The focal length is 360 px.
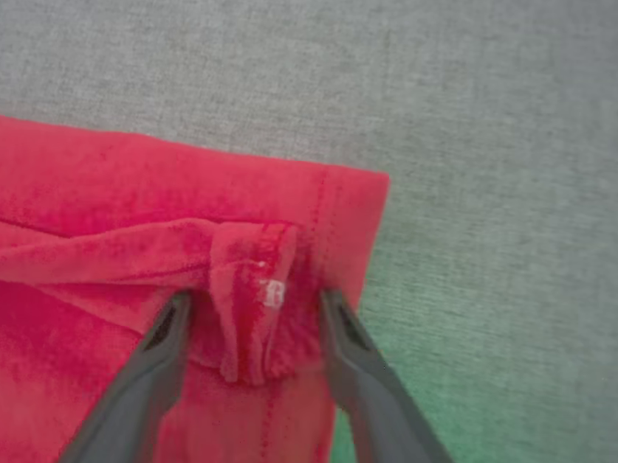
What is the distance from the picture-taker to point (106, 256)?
9.6cm

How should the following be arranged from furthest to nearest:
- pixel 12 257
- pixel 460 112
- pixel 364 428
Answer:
pixel 460 112 → pixel 12 257 → pixel 364 428

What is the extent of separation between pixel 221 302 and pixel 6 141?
92 mm

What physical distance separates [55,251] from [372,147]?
102 millimetres

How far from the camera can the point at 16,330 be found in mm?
95

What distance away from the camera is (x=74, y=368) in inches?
3.74

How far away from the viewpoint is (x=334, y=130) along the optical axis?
12.1 centimetres

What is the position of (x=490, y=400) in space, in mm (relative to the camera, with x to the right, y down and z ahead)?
(48, 46, 106)

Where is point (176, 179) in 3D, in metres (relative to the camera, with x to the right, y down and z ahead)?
(-0.040, -0.016, 0.107)

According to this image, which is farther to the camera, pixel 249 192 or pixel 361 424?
pixel 249 192

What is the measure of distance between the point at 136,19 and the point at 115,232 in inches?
3.43

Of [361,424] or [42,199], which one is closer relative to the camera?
[361,424]

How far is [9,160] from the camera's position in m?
0.104

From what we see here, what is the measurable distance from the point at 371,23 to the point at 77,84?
108 millimetres

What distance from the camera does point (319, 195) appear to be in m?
0.108

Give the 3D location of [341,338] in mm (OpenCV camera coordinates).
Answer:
(7, 24, 85)

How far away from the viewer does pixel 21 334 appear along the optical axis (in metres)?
0.095

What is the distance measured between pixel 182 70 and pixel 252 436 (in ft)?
0.393

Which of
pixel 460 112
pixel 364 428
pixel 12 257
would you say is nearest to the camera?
pixel 364 428

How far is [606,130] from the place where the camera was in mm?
131

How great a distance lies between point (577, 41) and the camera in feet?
0.462

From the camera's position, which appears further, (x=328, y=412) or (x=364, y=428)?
(x=328, y=412)

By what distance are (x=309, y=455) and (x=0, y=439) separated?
0.090 meters
